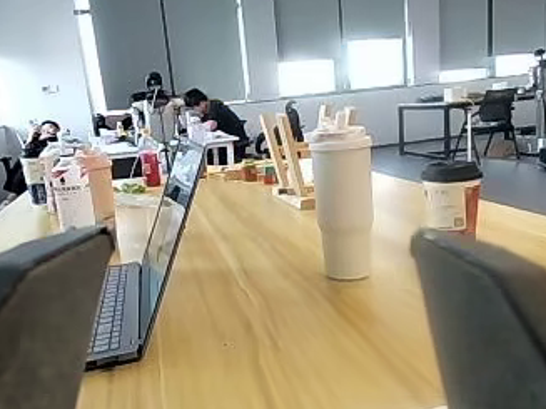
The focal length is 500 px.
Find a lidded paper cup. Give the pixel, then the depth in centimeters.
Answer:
(451, 196), 64.0 centimeters

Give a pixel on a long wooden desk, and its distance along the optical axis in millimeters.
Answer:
(251,323), 555 millimeters

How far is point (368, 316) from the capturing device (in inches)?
21.62

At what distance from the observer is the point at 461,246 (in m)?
0.083

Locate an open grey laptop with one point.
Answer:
(141, 274)

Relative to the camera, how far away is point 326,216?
0.633 metres

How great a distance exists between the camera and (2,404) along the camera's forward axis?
0.205 feet

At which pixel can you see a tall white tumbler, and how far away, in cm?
(343, 196), 61.7 cm

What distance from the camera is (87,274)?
8.7 centimetres

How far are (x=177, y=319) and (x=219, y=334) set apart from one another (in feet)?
0.207

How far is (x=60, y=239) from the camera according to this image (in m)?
0.082

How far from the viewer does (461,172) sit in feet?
2.139

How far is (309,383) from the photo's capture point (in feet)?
1.448

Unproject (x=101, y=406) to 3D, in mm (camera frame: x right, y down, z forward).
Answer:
(-146, 171, 426)

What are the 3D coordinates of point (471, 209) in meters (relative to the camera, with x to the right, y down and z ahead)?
(0.252, 0.006, 0.659)
